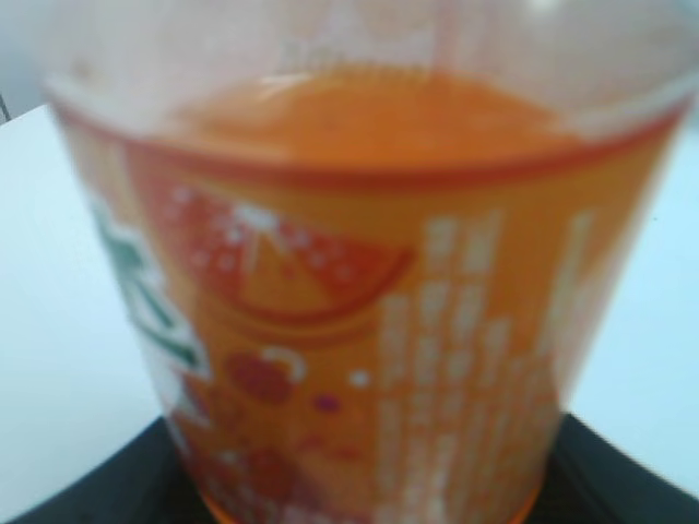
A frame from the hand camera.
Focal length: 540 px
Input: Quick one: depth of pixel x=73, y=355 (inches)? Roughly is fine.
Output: 8
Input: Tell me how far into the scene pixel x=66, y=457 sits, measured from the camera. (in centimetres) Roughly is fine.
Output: 18
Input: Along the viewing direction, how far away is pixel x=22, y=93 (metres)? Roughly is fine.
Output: 0.48
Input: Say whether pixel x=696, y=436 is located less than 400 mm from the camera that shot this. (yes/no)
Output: yes
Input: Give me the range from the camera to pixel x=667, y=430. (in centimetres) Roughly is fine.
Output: 18
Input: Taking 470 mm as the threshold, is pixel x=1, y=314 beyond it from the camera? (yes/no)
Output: no
